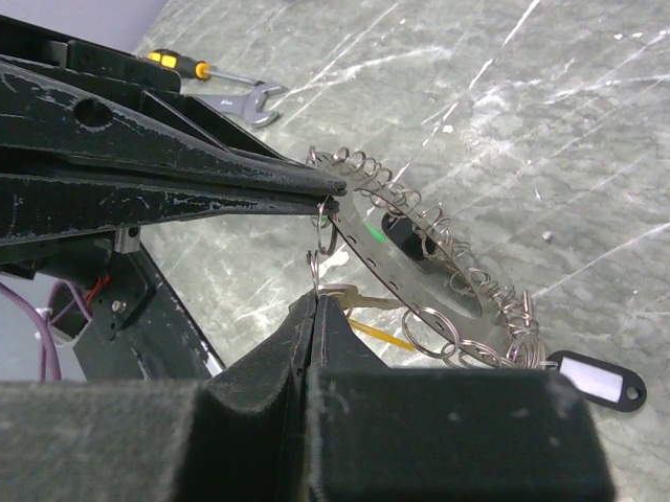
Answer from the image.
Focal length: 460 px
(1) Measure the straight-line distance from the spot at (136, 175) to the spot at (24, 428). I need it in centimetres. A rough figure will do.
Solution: 12 centimetres.
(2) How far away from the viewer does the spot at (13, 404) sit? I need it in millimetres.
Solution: 33 millimetres.
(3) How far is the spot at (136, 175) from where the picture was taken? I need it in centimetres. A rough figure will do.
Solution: 13 centimetres.
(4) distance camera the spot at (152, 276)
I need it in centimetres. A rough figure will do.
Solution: 45 centimetres.
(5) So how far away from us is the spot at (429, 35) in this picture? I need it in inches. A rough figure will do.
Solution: 15 inches.
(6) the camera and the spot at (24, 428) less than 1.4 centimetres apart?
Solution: No.
